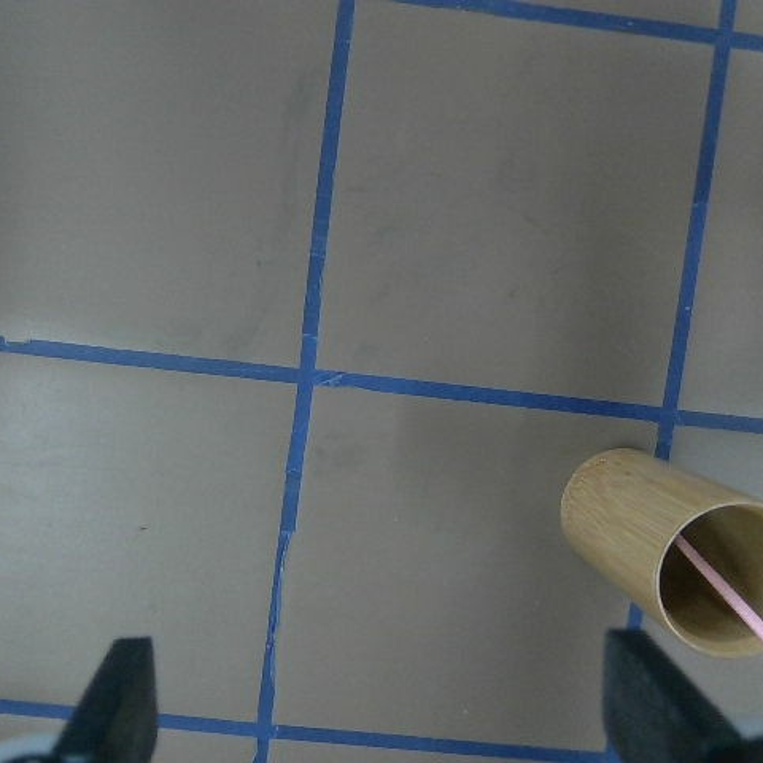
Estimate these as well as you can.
**Question:** Compared with the jaws, is the tan wooden cup at (625, 507) on the left or the right? Tell me briefly.
**Answer:** In this image, the tan wooden cup at (625, 507) sits on the gripper's right.

**Question:** Quick check: fingertips to the tan wooden cup at (625, 507), along the approach axis, how far? Tell me briefly.
**Answer:** The axial distance from the jaws to the tan wooden cup at (625, 507) is 24.5 cm.

